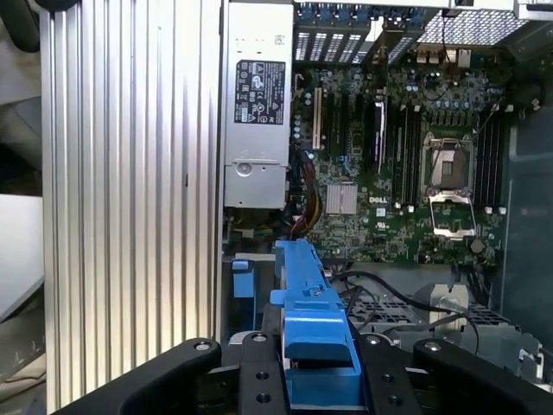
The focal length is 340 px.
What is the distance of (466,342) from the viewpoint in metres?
0.438

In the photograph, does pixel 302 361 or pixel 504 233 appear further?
pixel 504 233

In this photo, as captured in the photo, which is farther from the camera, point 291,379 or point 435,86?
point 435,86

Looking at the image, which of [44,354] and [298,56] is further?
[44,354]

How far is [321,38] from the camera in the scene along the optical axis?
16.33 inches

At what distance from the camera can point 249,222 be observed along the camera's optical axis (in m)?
0.433

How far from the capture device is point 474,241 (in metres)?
0.508

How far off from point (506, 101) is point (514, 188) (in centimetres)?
12.7

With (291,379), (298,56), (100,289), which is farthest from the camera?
(100,289)

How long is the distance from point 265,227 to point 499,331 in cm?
33.0

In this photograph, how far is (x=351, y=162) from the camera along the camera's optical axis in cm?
50.8

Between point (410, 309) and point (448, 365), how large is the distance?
1.410 feet

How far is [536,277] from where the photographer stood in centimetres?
44.1

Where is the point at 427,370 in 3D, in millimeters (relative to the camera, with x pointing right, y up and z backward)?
(47, -49, -106)

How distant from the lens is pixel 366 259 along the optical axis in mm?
517

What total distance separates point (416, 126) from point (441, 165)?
0.068 meters

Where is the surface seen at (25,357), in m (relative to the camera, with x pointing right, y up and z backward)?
(-0.396, -0.230, -0.535)

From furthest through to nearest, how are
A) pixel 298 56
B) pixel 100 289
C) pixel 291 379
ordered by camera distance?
pixel 100 289
pixel 298 56
pixel 291 379

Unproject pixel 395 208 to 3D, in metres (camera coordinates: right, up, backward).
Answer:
(0.178, 0.005, -0.511)

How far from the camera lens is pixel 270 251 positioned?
42.9 centimetres

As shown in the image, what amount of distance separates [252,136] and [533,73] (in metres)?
0.401

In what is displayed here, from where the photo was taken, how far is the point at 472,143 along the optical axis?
1.648ft

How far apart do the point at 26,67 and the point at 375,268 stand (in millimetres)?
835
